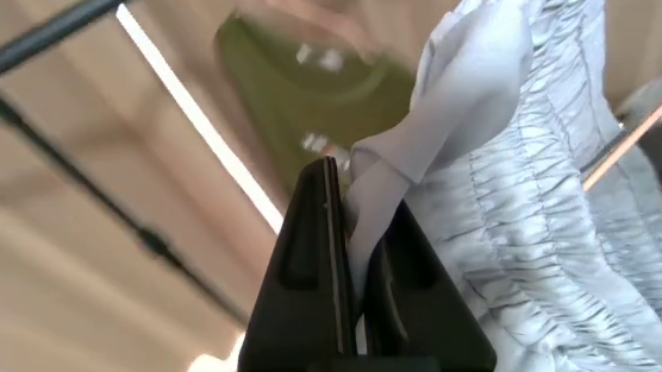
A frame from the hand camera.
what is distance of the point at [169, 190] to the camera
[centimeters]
80.2 cm
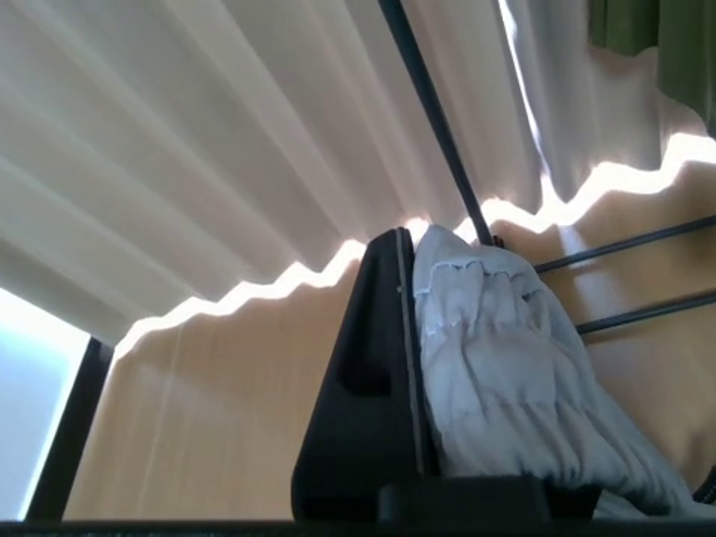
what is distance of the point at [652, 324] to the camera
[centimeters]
89.9 cm
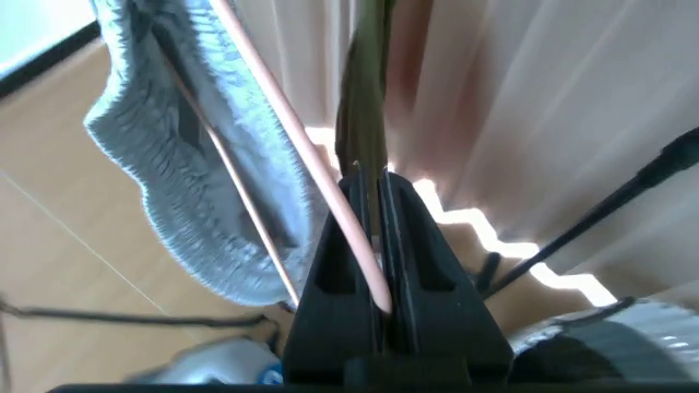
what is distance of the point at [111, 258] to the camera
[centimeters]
115.2 cm
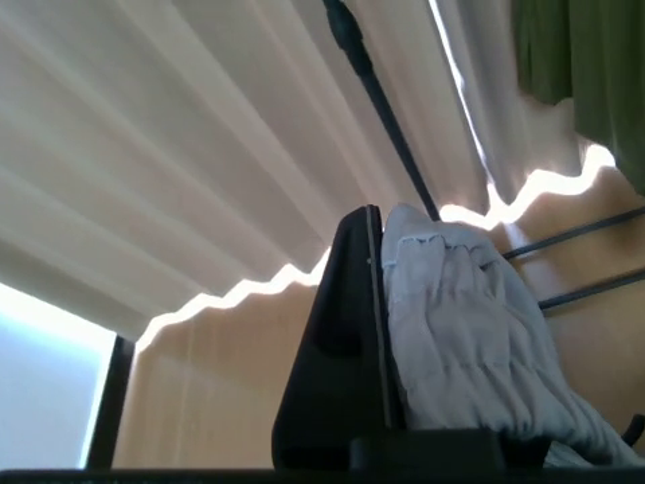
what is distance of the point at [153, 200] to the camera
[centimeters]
114.7 cm
